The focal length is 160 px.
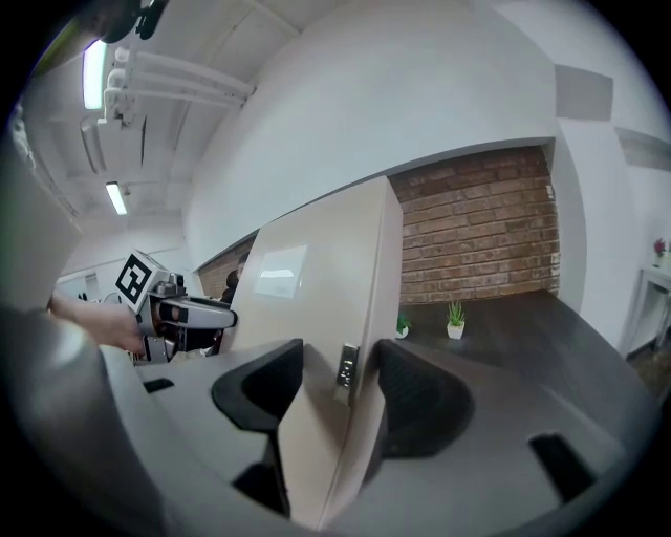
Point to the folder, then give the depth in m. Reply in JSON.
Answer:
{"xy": [326, 315], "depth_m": 0.106}

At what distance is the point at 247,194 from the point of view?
1160 millimetres

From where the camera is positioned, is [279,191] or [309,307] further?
[279,191]

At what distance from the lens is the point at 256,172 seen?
1.05m

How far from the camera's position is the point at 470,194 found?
1.841 feet

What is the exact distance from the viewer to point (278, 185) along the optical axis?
37.55 inches

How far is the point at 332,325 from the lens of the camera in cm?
10.1

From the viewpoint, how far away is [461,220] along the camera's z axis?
23.94 inches

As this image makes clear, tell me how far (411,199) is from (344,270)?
759 millimetres

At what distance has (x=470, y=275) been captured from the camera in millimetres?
630

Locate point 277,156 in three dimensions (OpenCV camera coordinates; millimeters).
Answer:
(-428, -732, 911)

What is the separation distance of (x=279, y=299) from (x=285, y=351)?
0.215 ft

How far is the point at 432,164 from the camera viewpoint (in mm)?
611

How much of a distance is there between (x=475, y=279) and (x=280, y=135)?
143.1cm

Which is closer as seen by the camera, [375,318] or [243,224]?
[375,318]

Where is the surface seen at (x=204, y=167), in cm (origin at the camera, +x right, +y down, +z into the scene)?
(-200.6, -144.5, 169.4)

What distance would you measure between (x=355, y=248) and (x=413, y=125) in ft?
2.46

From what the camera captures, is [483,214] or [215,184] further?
[215,184]
